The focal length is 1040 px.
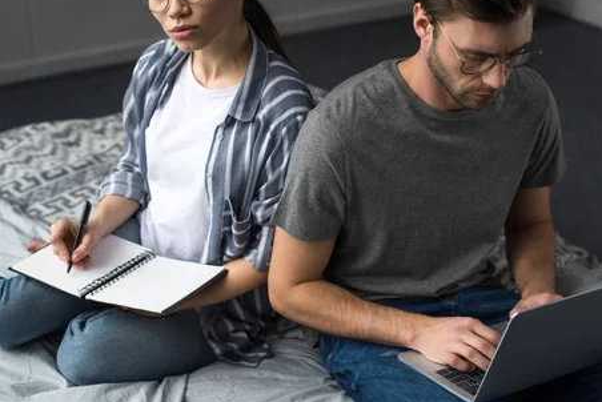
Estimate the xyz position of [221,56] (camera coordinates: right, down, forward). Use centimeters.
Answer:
(-13, -24, 174)

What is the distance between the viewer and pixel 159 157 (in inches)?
71.0

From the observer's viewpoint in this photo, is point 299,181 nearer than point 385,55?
Yes

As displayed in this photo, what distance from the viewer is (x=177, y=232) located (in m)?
1.79

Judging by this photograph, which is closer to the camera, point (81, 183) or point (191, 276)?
point (191, 276)

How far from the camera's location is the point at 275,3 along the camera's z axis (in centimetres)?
434

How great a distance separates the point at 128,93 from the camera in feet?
6.22

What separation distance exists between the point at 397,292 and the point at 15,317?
0.63 m

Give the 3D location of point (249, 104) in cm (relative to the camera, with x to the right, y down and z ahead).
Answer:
(-8, -16, 170)

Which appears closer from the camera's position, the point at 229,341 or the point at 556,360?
the point at 556,360

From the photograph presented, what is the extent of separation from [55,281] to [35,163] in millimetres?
914

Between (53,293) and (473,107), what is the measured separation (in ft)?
2.43

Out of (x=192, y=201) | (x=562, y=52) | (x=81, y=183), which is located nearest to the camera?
(x=192, y=201)

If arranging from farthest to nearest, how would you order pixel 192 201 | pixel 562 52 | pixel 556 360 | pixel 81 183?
1. pixel 562 52
2. pixel 81 183
3. pixel 192 201
4. pixel 556 360

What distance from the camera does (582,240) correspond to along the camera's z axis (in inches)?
110

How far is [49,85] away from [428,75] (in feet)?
8.22

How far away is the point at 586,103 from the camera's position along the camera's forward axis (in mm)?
3668

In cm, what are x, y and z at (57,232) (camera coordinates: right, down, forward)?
(-40, 5, 174)

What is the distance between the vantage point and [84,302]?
173cm

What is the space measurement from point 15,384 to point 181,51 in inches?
24.6

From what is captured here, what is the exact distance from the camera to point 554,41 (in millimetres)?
4264

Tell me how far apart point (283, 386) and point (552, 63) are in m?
2.67

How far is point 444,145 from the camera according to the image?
1.60 m
